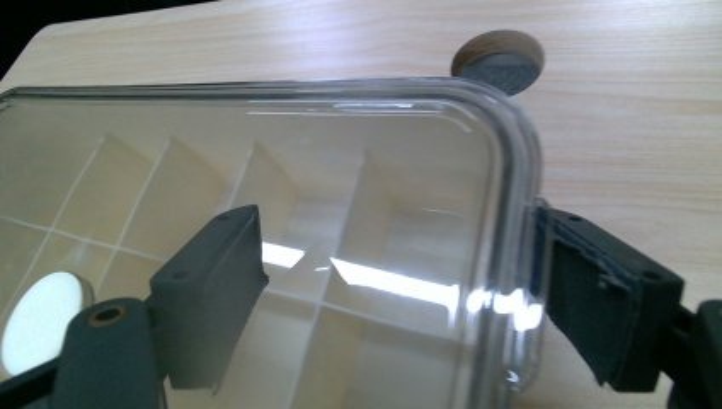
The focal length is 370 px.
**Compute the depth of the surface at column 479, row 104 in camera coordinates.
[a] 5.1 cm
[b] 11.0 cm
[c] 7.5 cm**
b

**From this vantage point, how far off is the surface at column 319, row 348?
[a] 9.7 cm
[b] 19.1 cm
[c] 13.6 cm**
c

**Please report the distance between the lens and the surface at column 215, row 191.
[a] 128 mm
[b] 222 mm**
b

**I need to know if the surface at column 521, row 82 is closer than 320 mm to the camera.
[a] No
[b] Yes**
b

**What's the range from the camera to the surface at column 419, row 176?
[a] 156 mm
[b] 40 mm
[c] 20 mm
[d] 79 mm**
a

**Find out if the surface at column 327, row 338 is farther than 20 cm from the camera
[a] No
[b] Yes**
a

